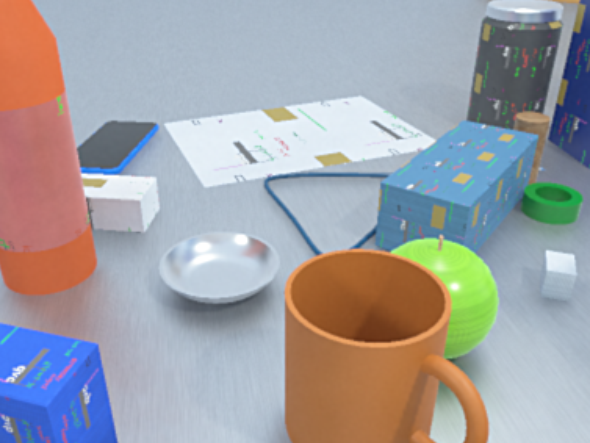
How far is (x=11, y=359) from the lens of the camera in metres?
0.268

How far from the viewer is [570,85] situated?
69.5 cm

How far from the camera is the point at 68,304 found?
1.477 feet

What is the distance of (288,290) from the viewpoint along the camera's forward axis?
0.314m

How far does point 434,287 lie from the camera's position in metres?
0.326

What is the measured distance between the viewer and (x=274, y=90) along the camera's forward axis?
0.928 meters

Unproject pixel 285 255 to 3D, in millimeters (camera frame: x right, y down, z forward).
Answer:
(-8, 29, 514)

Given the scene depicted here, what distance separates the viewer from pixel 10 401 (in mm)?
250

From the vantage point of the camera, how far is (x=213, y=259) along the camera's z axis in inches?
19.66

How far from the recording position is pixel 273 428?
35.1 cm

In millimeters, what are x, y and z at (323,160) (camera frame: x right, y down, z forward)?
(32, -70, 691)
